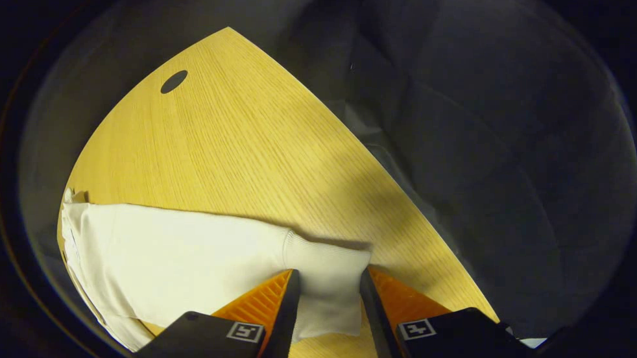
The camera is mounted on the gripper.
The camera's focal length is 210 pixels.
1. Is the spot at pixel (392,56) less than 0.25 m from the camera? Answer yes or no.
No.
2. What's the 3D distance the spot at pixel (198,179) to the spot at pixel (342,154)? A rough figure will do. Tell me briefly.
Just about 0.15 m.
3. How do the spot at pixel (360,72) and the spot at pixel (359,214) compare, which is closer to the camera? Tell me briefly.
Going with the spot at pixel (359,214).
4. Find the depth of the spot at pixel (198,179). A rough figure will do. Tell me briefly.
0.19 m or so.
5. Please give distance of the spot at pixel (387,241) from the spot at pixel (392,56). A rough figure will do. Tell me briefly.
I get 0.55 m.
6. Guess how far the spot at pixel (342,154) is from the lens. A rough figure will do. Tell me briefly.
Close to 0.18 m.
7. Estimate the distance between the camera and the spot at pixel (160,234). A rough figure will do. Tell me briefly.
I'd estimate 0.16 m.
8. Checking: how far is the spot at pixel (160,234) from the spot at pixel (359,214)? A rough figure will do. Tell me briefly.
Looks like 0.20 m.
